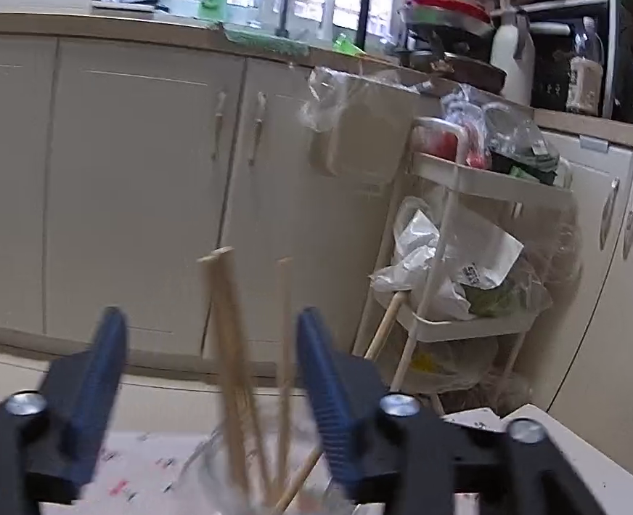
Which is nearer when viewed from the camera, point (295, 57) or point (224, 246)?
point (295, 57)

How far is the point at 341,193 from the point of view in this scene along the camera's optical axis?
0.933m

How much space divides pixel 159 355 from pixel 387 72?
0.813m

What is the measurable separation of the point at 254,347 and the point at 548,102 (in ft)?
3.607

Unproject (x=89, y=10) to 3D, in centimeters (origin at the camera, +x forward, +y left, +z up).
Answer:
(110.3, 67.6, 76.9)

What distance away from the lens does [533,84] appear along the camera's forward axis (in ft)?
4.050

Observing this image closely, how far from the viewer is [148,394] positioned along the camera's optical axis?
940 mm

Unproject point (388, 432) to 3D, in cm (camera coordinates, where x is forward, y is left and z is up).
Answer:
(8.1, -1.5, -3.3)

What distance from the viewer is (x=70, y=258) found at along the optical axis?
84.7cm

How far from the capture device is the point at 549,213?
88.4 cm

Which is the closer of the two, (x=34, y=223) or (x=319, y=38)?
(x=34, y=223)

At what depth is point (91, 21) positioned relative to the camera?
0.685m

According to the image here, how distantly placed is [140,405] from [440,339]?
640 millimetres

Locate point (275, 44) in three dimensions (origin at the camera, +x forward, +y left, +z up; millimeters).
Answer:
(801, 66, 412)

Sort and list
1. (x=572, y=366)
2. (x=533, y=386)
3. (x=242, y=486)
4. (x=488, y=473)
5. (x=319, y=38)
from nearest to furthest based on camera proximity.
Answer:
(x=488, y=473) → (x=242, y=486) → (x=572, y=366) → (x=533, y=386) → (x=319, y=38)

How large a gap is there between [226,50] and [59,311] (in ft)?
2.231

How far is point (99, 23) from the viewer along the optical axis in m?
0.691

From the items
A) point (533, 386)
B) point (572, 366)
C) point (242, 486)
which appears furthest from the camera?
point (533, 386)

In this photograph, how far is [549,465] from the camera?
69 millimetres

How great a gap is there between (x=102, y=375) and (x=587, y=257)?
3.361 ft

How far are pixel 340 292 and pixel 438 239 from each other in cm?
29.6

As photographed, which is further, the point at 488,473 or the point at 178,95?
the point at 178,95

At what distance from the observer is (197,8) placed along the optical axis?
1.259 meters
